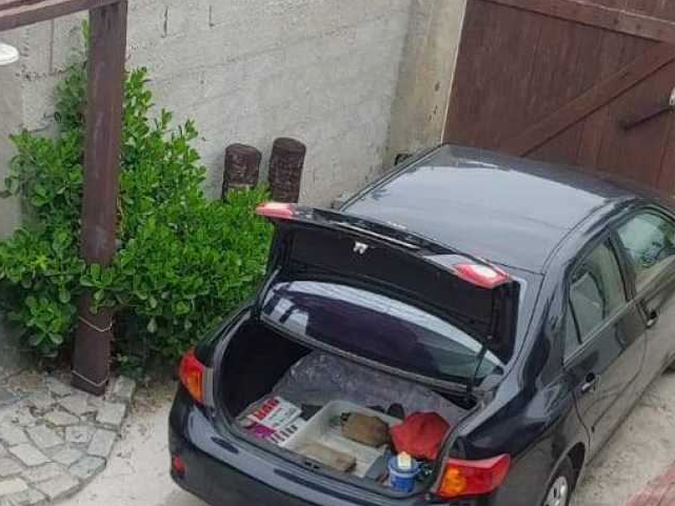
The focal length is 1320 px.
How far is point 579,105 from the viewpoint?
10213 millimetres

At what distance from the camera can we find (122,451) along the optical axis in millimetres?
6880

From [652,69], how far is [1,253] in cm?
518

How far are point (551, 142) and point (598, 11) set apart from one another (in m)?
1.14

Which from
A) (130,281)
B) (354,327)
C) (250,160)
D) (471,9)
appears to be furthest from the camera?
(471,9)

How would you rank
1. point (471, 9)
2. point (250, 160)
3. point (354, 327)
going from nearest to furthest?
1. point (354, 327)
2. point (250, 160)
3. point (471, 9)

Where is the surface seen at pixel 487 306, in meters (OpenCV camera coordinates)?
(0.65, 0.23, 5.74)

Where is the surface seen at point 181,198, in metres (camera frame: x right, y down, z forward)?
(-0.90, -0.31, 7.56)

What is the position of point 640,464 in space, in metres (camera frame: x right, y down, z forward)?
(1.69, 1.18, 7.35)

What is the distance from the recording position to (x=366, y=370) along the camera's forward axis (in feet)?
21.1

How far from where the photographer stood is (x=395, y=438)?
19.7 ft

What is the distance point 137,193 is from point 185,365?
1613 mm

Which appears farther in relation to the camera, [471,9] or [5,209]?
[471,9]

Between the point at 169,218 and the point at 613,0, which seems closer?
the point at 169,218

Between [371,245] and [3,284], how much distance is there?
7.77 ft

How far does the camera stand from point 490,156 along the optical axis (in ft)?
25.2

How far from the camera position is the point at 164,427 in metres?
7.14

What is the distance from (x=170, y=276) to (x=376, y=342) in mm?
1672

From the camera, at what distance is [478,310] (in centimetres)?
577

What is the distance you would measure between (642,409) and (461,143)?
11.7 ft

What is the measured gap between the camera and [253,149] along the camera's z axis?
345 inches

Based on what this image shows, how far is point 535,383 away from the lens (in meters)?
5.78

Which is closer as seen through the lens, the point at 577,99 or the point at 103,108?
the point at 103,108
